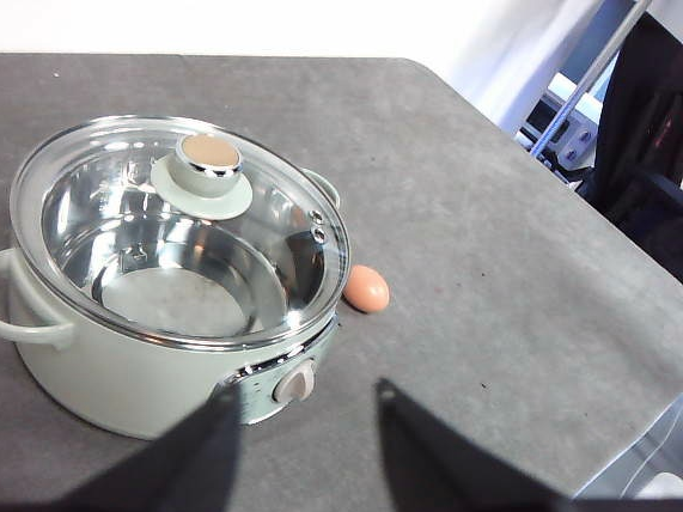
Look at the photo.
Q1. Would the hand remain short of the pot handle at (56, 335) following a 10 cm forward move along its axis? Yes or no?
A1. yes

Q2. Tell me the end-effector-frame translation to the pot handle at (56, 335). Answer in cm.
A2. left: 14.8 cm, down: 6.6 cm, forward: 18.3 cm

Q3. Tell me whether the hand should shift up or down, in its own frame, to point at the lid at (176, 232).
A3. down

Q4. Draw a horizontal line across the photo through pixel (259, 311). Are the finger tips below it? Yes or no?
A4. yes

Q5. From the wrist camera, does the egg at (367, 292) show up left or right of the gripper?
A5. right

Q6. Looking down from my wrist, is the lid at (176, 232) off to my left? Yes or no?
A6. yes

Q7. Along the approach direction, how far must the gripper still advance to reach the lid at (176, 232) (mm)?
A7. 369 mm

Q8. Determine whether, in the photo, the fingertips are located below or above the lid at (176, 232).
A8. below

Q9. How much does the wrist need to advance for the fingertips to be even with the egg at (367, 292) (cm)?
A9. 42.0 cm

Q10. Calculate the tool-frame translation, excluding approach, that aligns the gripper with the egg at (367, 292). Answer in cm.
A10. right: 6.0 cm, down: 13.0 cm

